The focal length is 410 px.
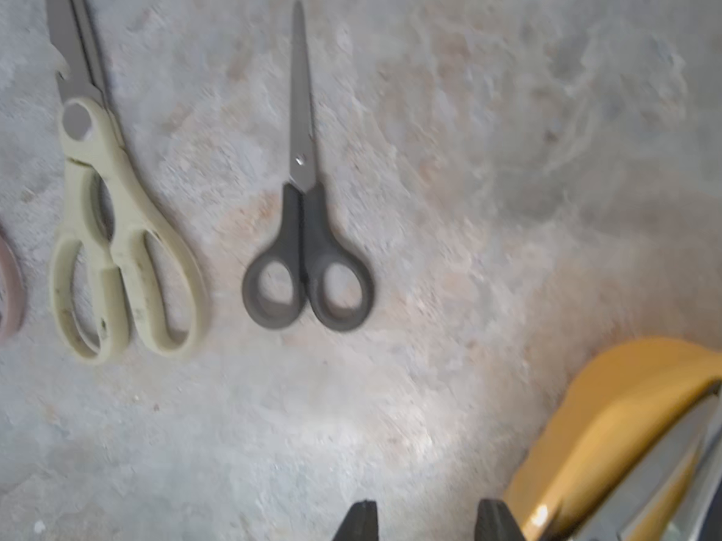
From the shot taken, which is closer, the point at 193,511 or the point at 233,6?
the point at 233,6

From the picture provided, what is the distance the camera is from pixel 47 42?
24.2 cm

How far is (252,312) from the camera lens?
0.219m

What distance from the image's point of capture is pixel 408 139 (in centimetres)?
19.2

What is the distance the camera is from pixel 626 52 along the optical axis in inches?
6.19

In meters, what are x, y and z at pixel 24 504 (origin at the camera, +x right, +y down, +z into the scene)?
(-0.205, 0.137, 0.295)

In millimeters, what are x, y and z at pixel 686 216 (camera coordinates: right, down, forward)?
(143, -22, 157)

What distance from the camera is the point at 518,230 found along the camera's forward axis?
0.181 metres

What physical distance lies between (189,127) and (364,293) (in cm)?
11.9

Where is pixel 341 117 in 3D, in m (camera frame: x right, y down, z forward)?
(-0.008, -0.068, 0.200)

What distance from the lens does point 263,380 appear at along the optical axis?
23.3 cm

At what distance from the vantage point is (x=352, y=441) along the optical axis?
222 millimetres

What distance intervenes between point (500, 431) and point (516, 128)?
136mm

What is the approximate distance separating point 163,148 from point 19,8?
0.100 m

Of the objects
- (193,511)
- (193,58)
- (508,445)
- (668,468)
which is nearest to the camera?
(668,468)

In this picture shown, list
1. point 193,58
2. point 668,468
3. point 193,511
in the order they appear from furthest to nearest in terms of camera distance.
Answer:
point 193,511 → point 193,58 → point 668,468

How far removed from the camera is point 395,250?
0.659 ft

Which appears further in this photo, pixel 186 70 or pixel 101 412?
pixel 101 412

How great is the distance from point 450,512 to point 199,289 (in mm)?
171

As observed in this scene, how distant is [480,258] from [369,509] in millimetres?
125

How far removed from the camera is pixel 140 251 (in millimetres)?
237

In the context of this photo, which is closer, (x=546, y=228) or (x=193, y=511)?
(x=546, y=228)

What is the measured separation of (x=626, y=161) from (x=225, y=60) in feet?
0.634
